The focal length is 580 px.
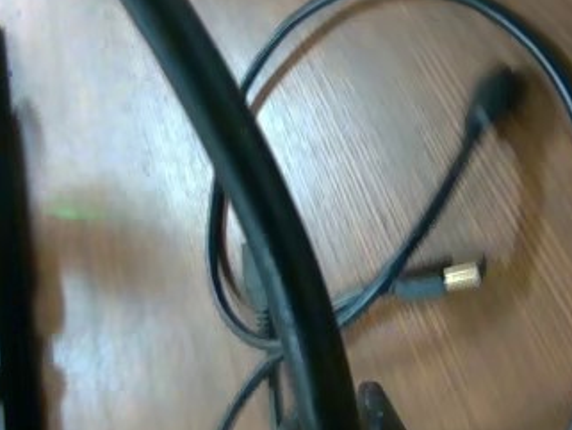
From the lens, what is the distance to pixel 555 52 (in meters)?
0.188

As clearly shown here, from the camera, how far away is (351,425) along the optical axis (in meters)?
0.070

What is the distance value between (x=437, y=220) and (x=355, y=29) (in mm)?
99

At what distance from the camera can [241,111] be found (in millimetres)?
66

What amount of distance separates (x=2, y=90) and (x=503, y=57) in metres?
0.426

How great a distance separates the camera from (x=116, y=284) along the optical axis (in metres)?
0.334

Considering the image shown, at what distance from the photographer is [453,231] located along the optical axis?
0.202 meters

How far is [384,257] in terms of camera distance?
0.719 ft

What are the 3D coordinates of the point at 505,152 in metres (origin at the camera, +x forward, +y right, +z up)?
(0.194, 0.076, 0.022)

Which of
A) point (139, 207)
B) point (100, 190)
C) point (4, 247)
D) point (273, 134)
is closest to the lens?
point (273, 134)

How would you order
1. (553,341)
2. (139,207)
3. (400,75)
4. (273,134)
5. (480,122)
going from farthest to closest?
(139,207) > (273,134) > (400,75) > (480,122) > (553,341)

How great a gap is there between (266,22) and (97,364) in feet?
0.674

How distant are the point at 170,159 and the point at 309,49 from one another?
0.339 ft

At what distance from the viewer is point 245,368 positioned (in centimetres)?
25.7

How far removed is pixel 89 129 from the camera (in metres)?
0.390

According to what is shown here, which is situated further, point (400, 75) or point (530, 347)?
point (400, 75)

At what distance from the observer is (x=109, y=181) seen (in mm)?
362

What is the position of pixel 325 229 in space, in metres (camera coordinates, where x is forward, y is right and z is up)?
(0.241, 0.017, -0.006)

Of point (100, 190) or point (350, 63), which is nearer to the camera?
point (350, 63)

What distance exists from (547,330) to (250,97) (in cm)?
18.0

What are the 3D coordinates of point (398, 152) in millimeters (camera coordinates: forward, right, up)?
(224, 45, 25)

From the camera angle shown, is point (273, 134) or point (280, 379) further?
point (273, 134)

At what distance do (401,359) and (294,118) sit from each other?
0.392ft
